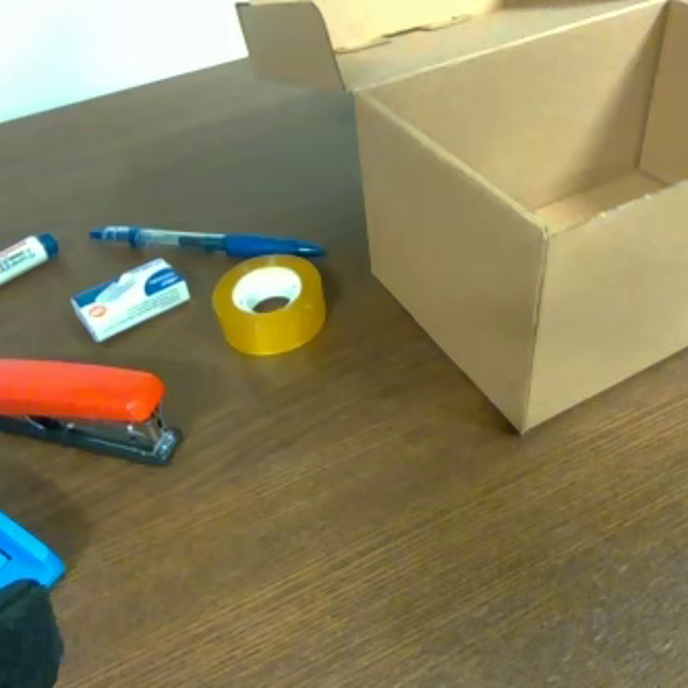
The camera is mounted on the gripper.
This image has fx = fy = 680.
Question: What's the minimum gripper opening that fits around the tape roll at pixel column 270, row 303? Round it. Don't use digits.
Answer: five centimetres

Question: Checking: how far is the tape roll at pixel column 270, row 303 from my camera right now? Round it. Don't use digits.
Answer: thirty-three centimetres

